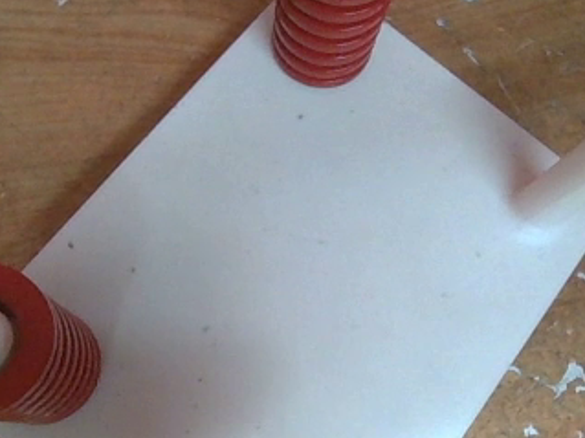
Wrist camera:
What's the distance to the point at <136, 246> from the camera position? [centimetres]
19.5 cm
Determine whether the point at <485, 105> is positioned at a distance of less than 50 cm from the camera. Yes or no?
Yes
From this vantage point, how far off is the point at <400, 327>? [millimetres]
195 mm
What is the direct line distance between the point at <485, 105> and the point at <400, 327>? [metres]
0.074 m
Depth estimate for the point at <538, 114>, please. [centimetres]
23.6 cm
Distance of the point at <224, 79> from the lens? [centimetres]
21.1 cm
